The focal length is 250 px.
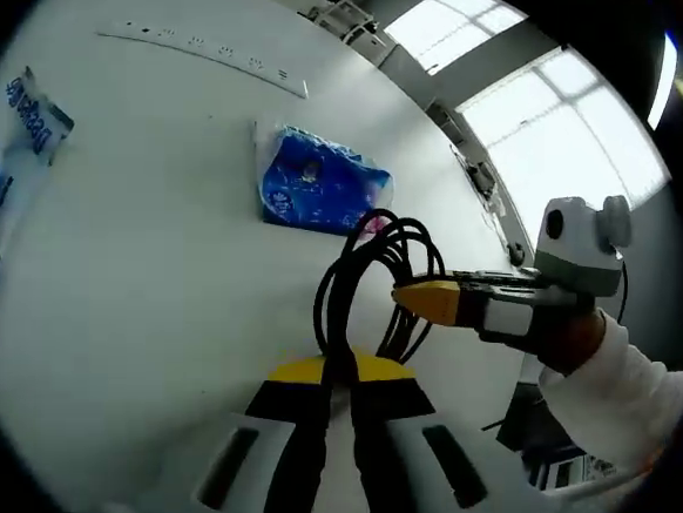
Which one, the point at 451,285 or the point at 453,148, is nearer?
the point at 451,285

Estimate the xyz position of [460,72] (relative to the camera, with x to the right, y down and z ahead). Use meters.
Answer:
(1.355, -2.057, 1.976)

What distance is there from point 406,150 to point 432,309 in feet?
1.310

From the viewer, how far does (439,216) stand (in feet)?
1.402

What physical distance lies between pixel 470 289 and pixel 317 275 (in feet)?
0.341

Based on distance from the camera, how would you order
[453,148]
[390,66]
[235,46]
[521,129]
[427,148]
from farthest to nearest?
[521,129] > [453,148] > [390,66] > [427,148] > [235,46]

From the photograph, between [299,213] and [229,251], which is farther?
[299,213]

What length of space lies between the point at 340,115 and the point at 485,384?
0.482 m

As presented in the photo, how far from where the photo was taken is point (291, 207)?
173 mm

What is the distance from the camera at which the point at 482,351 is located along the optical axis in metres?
0.359

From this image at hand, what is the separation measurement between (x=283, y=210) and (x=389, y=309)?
12.5 centimetres

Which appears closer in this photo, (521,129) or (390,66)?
(390,66)

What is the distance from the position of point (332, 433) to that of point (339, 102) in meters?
0.407

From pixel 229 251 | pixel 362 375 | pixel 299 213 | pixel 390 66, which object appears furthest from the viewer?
pixel 390 66

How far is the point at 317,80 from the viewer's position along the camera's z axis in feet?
1.042

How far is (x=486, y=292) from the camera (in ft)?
0.431

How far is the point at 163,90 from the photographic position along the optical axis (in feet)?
0.414

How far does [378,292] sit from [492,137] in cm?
248.2

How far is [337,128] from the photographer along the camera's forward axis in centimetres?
28.7

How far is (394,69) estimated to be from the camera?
37.86 inches

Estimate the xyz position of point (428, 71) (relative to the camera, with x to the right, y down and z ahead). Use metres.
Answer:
(1.076, -2.242, 2.257)

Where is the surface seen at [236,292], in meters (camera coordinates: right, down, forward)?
(-0.058, 0.021, 0.128)

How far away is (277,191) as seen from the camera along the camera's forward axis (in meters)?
0.169
